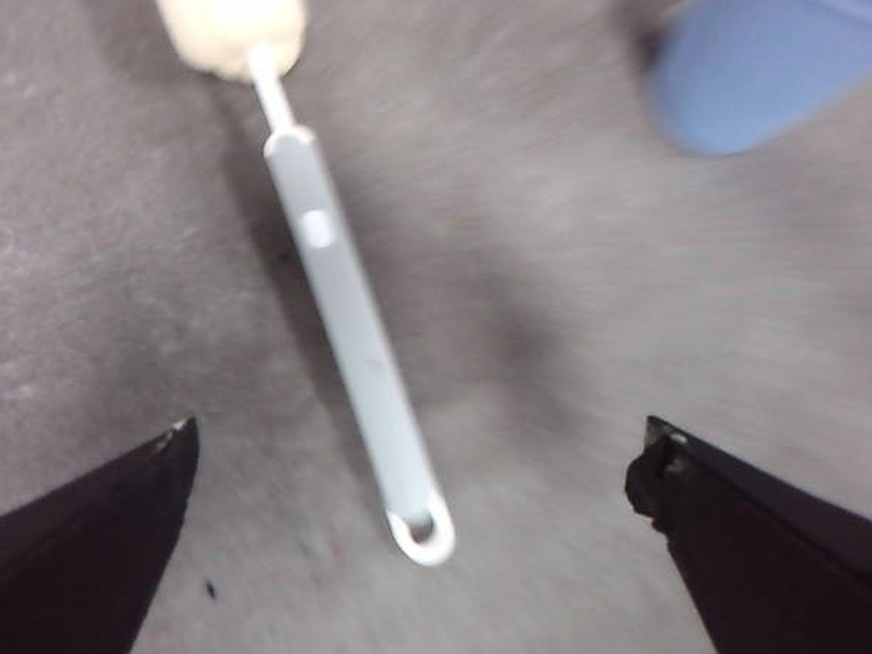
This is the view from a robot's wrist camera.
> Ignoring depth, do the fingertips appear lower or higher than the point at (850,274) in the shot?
lower
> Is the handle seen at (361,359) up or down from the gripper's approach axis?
down
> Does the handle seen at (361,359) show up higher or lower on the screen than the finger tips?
higher
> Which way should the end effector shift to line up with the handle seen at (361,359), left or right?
left
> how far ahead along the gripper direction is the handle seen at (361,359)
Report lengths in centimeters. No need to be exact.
11 cm
